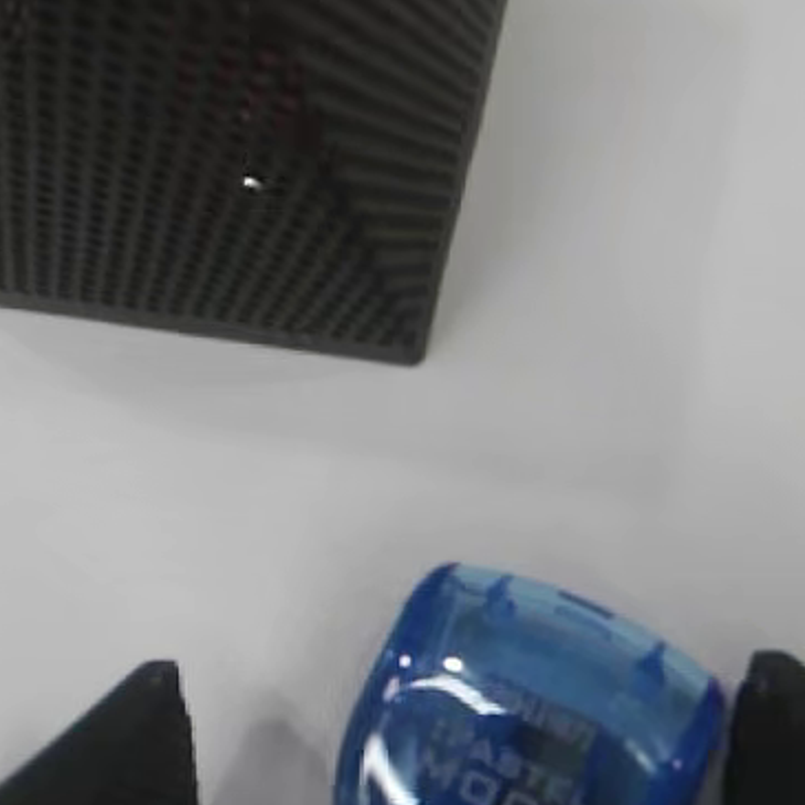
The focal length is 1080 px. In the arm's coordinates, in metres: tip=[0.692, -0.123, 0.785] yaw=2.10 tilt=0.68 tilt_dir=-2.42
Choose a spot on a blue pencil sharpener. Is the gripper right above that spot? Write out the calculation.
Blue pencil sharpener: pixel (528, 801)
Spot straight below the gripper: (454, 688)
Offset right in the image ≈ 0.009 m
Offset up in the image ≈ -0.011 m
Image right, in the arm's axes = (cos(yaw), sin(yaw)) = (cos(2.10), sin(2.10)) = (-0.505, 0.863)
Image up, in the arm's axes = (-sin(yaw), cos(yaw)) = (-0.863, -0.505)
Move = offset right * image right + offset up * image up = 0.009 * (-0.505, 0.863) + (-0.011) * (-0.863, -0.505) = (0.005, 0.013) m
New position = tip + move = (0.692, -0.123) + (0.005, 0.013) = (0.697, -0.110) m
Length of the move = sqrt(0.005^2 + 0.013^2) = 0.014 m
Lined up (within 0.02 m)? 0.014 < 0.02, so yes
